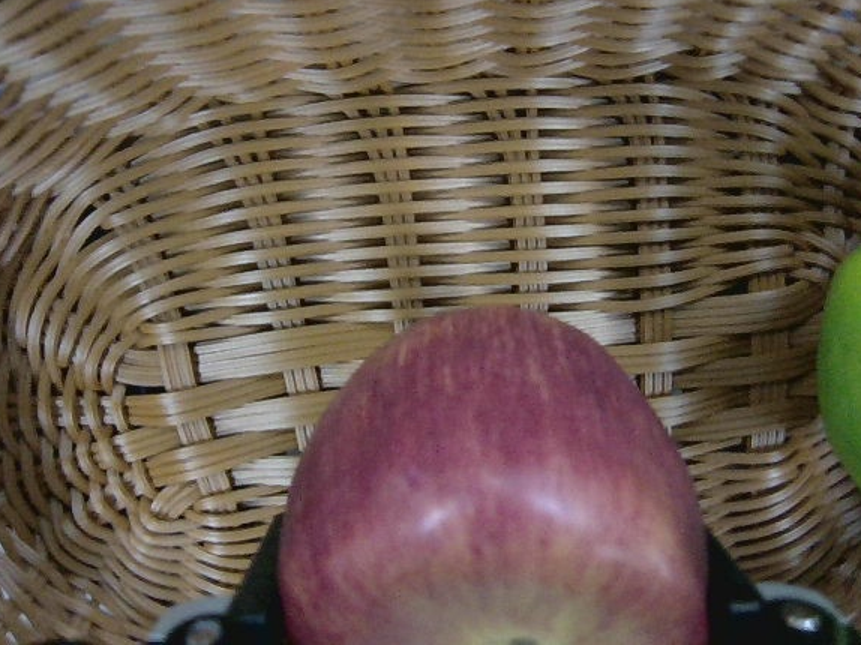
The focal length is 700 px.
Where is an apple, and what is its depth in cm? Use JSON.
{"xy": [492, 494], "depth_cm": 11.6}
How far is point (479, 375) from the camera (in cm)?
13.2
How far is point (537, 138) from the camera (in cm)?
18.6
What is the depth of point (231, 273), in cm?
18.5
